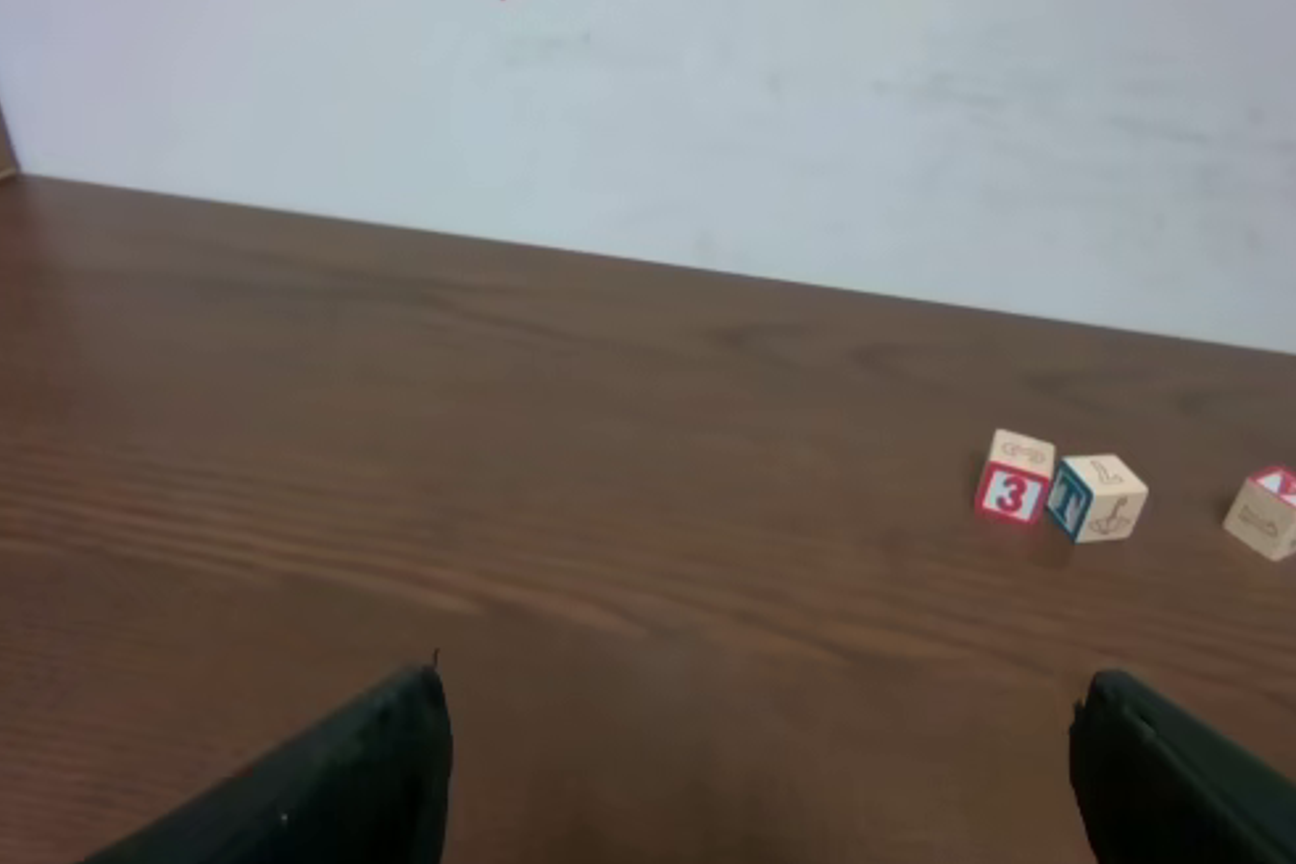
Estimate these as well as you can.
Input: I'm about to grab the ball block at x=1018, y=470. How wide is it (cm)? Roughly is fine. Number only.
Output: 3
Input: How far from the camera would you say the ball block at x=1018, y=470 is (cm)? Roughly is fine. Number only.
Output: 39
